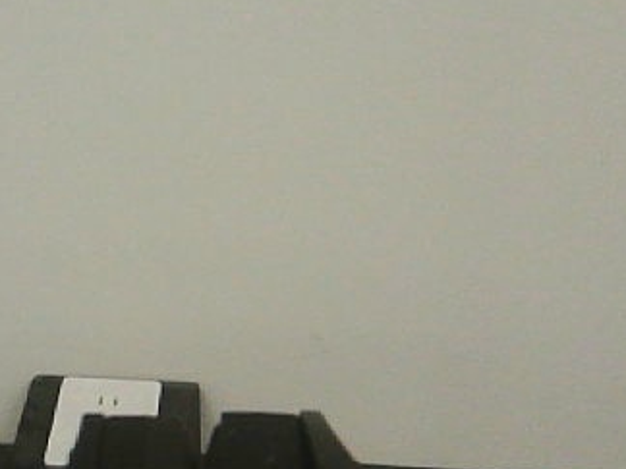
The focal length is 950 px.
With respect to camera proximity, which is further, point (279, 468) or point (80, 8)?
point (80, 8)

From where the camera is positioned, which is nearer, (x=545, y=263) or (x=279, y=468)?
(x=279, y=468)

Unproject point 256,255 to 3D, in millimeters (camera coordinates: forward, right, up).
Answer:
(831, -49, -19)

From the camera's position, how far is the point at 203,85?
0.81 m

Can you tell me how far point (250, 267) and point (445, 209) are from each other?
0.568 ft

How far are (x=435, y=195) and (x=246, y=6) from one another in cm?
22.6

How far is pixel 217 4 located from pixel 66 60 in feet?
0.45

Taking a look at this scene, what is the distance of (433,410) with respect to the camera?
862mm

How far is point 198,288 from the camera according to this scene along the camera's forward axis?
834 millimetres

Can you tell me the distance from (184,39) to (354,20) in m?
0.14

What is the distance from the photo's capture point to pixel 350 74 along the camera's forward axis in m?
0.81

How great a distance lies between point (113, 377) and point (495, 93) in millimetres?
411

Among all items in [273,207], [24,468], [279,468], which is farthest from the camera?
[273,207]

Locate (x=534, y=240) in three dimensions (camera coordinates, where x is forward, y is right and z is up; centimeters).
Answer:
(83.7, 18.5, -0.5)

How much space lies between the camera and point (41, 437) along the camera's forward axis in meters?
0.78

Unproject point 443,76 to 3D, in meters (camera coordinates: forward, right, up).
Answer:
(0.813, 0.107, 0.132)

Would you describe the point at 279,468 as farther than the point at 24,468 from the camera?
No

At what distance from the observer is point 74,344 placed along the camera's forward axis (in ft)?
2.76

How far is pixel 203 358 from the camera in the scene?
0.85 m

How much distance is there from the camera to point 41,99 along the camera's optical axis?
803 millimetres

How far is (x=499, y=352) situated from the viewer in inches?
33.60

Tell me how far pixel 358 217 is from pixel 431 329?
0.12 metres

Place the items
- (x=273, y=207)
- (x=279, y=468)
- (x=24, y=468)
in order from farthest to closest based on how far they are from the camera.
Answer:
(x=273, y=207) > (x=24, y=468) > (x=279, y=468)
